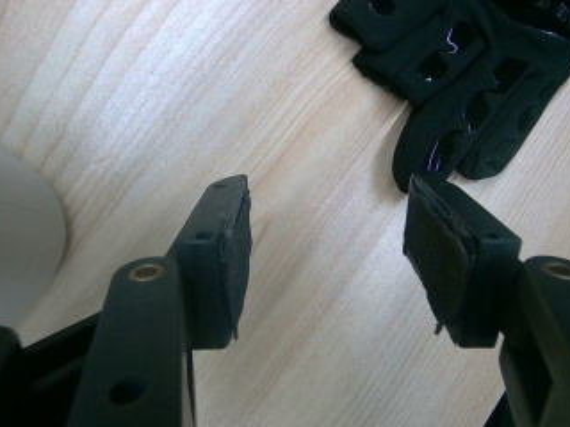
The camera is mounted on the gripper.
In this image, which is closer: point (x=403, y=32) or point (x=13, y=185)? Point (x=13, y=185)
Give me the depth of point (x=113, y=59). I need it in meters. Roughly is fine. 0.16 meters
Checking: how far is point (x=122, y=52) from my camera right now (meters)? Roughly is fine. 0.16 meters
